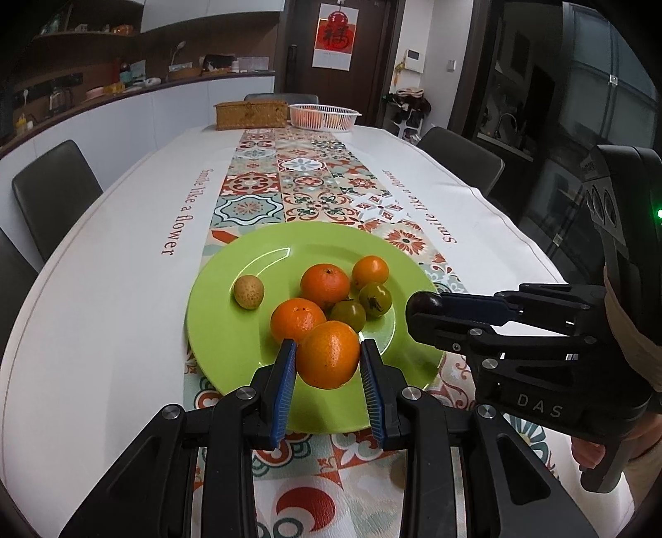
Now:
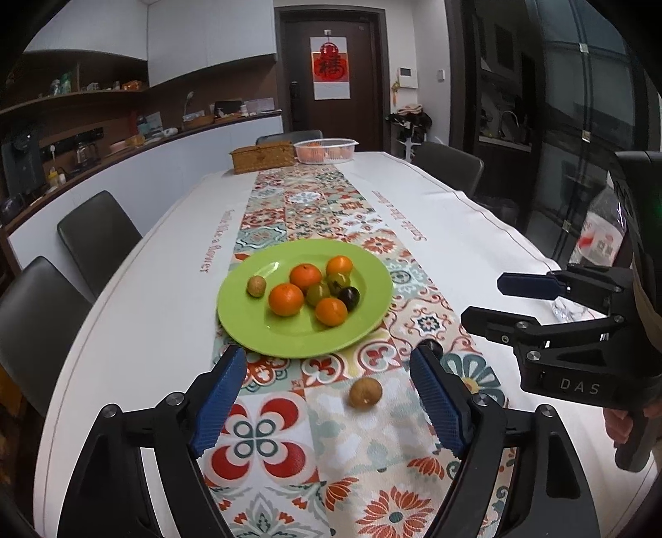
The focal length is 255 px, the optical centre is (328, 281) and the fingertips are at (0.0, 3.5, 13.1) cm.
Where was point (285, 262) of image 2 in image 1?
[288, 255]
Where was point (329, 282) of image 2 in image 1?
[363, 298]
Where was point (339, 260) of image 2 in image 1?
[371, 263]
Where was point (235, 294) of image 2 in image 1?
[215, 301]
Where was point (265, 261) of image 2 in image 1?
[259, 250]
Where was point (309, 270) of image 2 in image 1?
[334, 276]
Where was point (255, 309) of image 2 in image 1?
[247, 330]
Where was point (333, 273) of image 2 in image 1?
[365, 282]
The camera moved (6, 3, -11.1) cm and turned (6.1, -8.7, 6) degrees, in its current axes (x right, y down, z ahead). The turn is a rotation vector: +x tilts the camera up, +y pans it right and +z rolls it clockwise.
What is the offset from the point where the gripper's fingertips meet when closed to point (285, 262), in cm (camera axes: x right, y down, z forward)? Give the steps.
Match in image 1: (288, 255)
Lens distortion: small
Without the rotation = (288, 255) rotated by (-6.1, 8.7, -6) degrees = (326, 285)
Parallax in x = 326 - 285 = 41 px
Pixels from centre = 326 - 328 = -2 px
Depth = (focal length * move right - pixels from centre * move ahead) / parallax = (255 * 6 - (-2) * (-11.1)) / 41 = (1530 - 22.2) / 41 = 1507.8 / 41 = 36.8 cm
Right of the camera = (x - centre x) * depth / focal length = (285 - 328) * 36.8 / 255 = -6.2 cm
Down from the camera = (y - centre y) * depth / focal length = (262 - 281) * 36.8 / 255 = -2.7 cm
Offset = (right, down, depth) - fingertips = (-6.2, -2.7, 36.8) - (0.0, 3.5, 13.1) = (-6.2, -6.2, 23.7) cm
Between the fingers? no
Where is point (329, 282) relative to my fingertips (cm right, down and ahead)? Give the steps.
Match in image 1: (363, 298)
Lens distortion: small
Without the rotation = (363, 298) rotated by (-6.1, 8.7, -6) degrees = (407, 321)
Parallax in x = 407 - 329 = 78 px
Pixels from centre = 407 - 328 = 79 px
Depth = (focal length * move right - pixels from centre * move ahead) / parallax = (255 * 6 - 79 * (-11.1)) / 78 = (1530 - (-876.9)) / 78 = 2406.9 / 78 = 30.9 cm
Right of the camera = (x - centre x) * depth / focal length = (329 - 328) * 30.9 / 255 = 0.1 cm
Down from the camera = (y - centre y) * depth / focal length = (282 - 281) * 30.9 / 255 = 0.1 cm
Offset = (right, down, depth) - fingertips = (0.1, 0.1, 30.9) - (0.0, 3.5, 13.1) = (0.1, -3.4, 17.8) cm
Between the fingers? no
